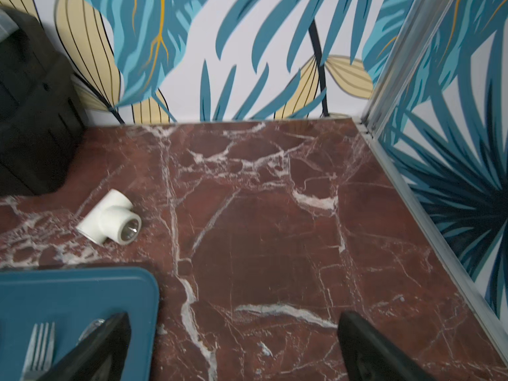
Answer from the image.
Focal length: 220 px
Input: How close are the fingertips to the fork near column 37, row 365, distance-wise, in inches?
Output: 9.1 inches
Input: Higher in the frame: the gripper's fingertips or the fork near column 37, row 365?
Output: the gripper's fingertips
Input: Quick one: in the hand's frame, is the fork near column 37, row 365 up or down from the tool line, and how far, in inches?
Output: 5.3 inches down
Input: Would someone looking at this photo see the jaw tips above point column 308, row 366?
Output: yep
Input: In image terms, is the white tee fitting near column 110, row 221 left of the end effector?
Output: yep
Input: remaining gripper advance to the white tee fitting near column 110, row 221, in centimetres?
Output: 15.9 centimetres
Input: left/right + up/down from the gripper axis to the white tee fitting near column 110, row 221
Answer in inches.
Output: 5.7 inches to the left and 2.2 inches down
